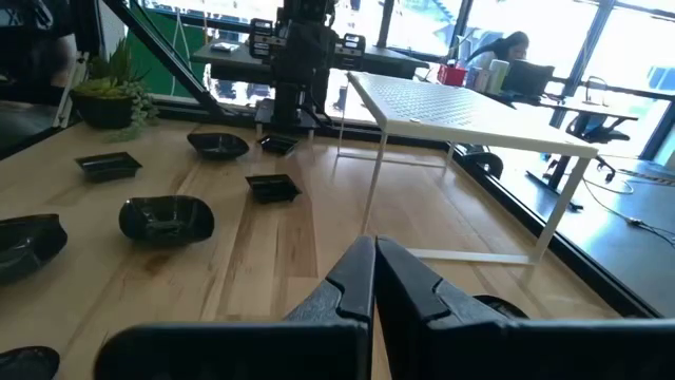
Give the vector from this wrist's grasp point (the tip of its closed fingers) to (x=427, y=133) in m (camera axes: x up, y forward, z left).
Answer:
(0.072, 0.210, -0.067)

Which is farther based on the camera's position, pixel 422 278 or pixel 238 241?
pixel 238 241

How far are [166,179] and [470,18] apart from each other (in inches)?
144.40

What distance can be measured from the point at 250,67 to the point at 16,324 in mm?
944

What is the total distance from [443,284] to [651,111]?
5.322 meters

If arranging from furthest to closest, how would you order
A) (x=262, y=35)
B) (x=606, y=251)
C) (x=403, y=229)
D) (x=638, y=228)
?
(x=638, y=228), (x=606, y=251), (x=262, y=35), (x=403, y=229)

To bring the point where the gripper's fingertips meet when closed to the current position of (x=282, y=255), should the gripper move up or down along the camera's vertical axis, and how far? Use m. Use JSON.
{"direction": "down", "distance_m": 0.051}

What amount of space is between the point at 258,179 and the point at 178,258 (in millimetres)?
173

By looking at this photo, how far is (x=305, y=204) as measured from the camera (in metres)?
0.465

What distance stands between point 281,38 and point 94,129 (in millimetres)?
356

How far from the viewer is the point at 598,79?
3686 millimetres

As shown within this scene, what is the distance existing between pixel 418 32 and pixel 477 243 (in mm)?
3372

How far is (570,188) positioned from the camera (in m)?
0.381

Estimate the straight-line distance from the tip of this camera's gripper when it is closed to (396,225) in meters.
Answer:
0.351

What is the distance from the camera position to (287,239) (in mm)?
387

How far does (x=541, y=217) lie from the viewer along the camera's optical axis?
0.496 m

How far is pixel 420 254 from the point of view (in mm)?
400

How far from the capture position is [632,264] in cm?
214.1

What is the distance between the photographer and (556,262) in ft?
1.419

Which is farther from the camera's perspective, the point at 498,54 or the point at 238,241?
the point at 498,54

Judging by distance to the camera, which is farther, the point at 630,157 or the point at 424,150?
the point at 630,157

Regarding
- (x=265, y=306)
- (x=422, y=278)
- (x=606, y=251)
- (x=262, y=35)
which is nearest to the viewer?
(x=422, y=278)

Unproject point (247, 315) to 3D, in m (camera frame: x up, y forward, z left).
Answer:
(-0.105, 0.285, 0.082)

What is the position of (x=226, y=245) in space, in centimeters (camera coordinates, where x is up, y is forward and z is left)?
(-5.8, 36.0, 12.5)

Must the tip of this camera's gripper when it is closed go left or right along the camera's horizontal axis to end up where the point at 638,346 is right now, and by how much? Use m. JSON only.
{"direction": "right", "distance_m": 0.020}

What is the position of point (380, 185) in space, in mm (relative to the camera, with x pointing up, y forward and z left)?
(8, 561, -58)

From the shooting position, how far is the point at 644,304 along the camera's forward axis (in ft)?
1.146
